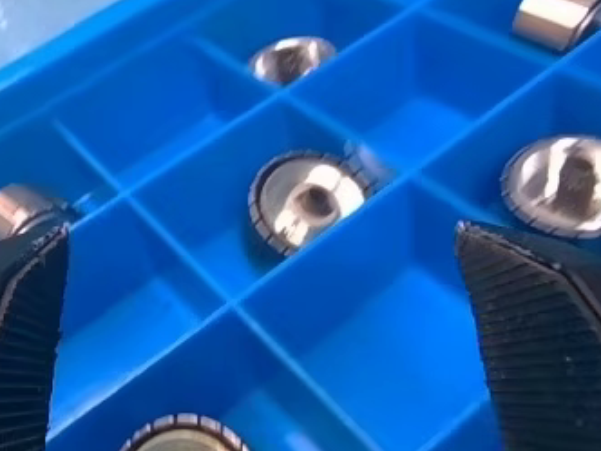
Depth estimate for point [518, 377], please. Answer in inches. 3.7 inches
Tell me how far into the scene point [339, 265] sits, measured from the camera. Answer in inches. 7.6 inches
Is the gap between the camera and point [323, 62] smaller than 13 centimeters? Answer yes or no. no
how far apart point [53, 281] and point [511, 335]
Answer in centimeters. 5.9 centimeters
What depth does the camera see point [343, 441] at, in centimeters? 16.4 centimeters
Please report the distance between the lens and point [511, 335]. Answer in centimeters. 9.6 centimeters
